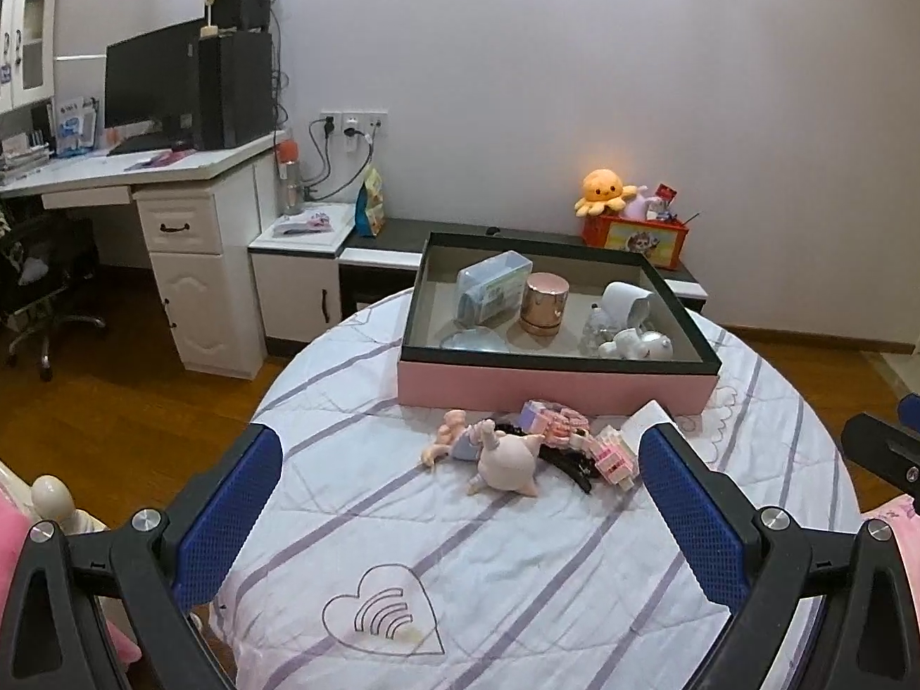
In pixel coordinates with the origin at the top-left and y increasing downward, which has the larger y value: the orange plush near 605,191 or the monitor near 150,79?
the orange plush
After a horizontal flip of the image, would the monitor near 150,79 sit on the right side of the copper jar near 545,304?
yes
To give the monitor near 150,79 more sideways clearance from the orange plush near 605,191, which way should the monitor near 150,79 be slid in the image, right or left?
left
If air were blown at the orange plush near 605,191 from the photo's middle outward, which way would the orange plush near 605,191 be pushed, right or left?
right
